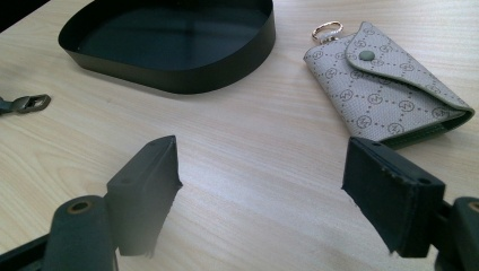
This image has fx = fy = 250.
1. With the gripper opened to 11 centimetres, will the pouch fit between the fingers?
Yes.
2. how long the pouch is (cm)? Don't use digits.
Ten centimetres.
